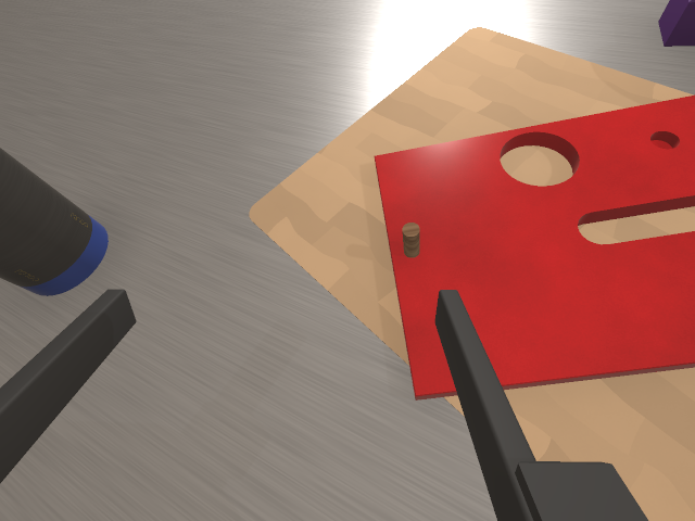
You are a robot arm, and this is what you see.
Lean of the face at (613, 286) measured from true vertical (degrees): 90
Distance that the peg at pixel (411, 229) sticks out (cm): 2.1
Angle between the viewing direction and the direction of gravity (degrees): 31
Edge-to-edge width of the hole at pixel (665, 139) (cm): 1.4
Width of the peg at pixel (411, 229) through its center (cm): 0.9
